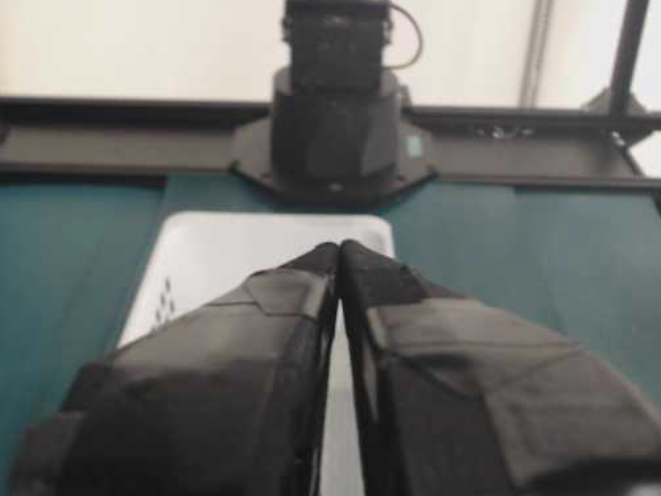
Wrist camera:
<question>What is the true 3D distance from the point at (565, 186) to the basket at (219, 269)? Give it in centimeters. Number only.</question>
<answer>37.8</answer>
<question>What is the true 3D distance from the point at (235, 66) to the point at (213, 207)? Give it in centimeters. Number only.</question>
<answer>66.3</answer>
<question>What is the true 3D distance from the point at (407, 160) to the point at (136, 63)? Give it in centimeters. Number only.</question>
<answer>71.3</answer>
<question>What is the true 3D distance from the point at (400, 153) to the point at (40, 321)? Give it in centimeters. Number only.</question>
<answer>35.4</answer>
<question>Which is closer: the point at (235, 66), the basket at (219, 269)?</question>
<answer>basket at (219, 269)</answer>
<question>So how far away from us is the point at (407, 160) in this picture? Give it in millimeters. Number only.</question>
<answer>760</answer>
